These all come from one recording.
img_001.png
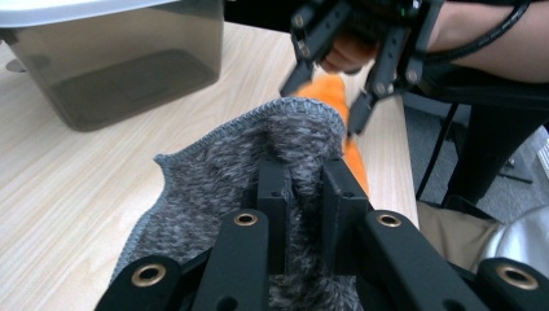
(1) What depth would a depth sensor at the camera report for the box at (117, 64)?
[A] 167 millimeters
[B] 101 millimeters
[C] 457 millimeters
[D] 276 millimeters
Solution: [D] 276 millimeters
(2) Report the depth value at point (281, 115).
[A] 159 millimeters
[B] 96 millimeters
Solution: [B] 96 millimeters
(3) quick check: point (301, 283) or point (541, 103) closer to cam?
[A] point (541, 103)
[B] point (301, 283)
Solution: [B] point (301, 283)
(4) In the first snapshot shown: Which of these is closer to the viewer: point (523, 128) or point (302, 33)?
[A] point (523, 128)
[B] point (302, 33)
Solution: [B] point (302, 33)
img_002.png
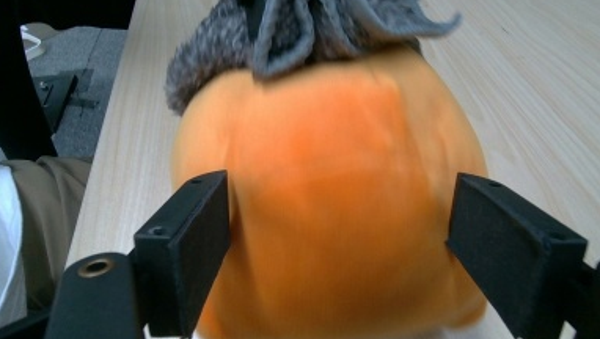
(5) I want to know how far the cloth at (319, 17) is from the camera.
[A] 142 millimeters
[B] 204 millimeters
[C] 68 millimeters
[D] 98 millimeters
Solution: [D] 98 millimeters
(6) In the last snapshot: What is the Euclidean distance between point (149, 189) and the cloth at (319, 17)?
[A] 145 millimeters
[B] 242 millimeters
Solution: [A] 145 millimeters
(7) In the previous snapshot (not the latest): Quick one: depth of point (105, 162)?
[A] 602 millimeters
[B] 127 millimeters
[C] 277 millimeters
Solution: [C] 277 millimeters
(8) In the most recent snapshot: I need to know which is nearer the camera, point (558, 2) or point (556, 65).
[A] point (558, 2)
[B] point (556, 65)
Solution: [B] point (556, 65)
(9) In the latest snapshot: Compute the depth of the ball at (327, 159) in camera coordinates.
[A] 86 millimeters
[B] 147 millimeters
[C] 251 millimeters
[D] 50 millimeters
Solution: [A] 86 millimeters
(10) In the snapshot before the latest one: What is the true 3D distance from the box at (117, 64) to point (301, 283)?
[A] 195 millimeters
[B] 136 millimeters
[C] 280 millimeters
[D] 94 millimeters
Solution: [C] 280 millimeters
